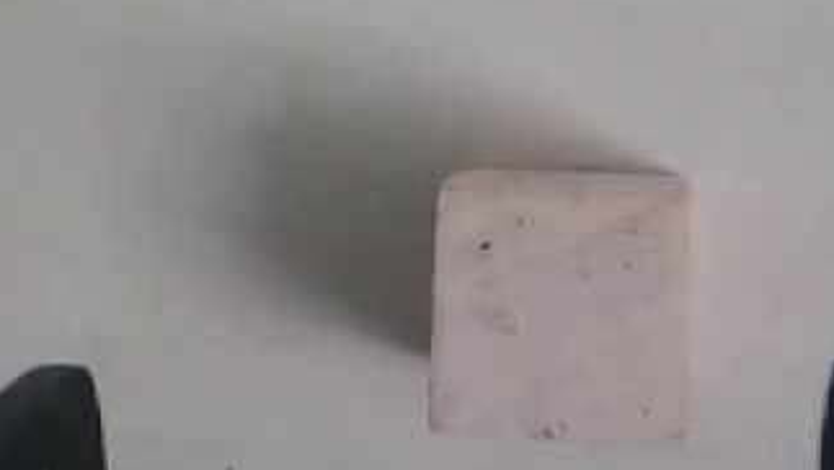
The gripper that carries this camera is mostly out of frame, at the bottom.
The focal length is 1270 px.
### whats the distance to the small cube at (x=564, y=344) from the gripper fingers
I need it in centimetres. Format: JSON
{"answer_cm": 7.7}

